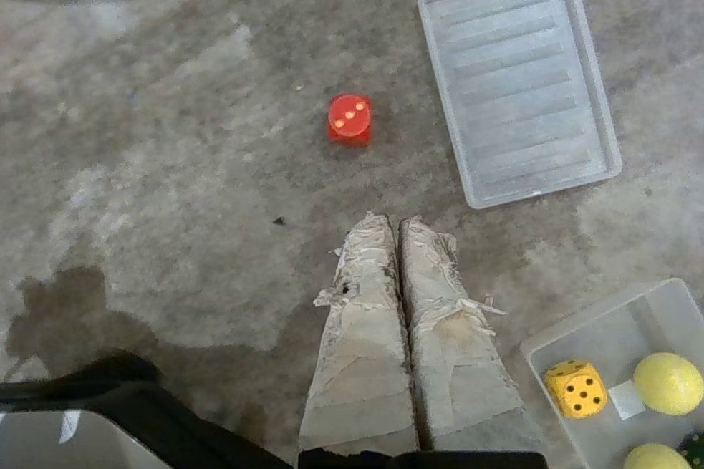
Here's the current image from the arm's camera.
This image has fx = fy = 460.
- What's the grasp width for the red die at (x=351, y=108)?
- approximately 0.047 meters
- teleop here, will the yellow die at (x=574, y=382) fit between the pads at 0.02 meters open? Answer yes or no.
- no
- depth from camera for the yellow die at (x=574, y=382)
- approximately 0.494 meters
